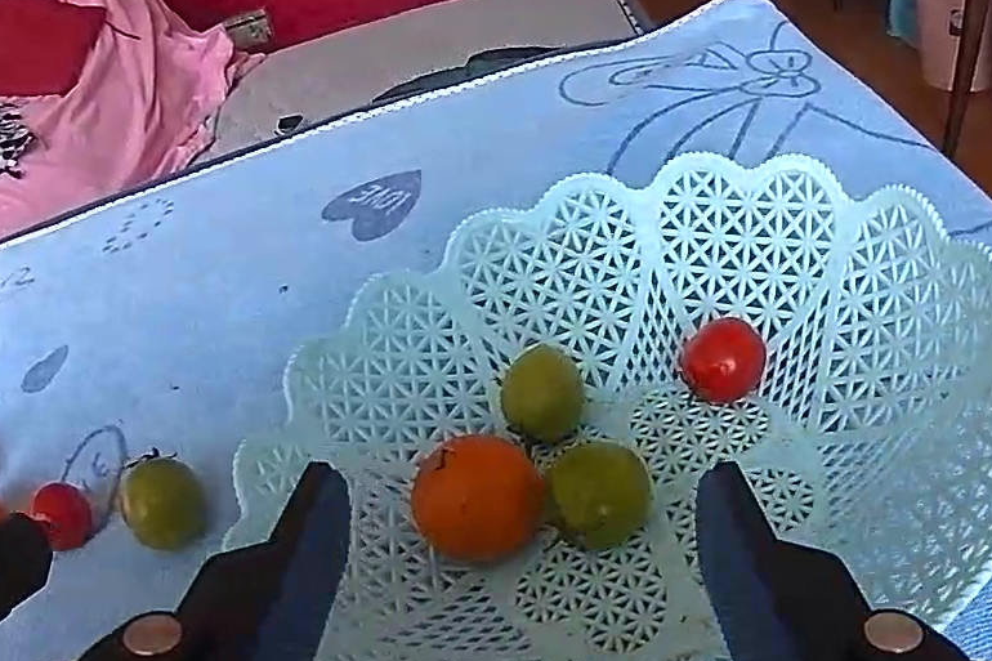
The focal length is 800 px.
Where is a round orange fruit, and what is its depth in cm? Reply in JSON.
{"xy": [477, 494], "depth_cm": 21.6}
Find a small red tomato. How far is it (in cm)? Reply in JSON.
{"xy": [720, 360], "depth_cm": 24.0}
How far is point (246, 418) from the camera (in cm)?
32.4
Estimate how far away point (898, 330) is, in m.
0.211
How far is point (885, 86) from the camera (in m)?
2.016
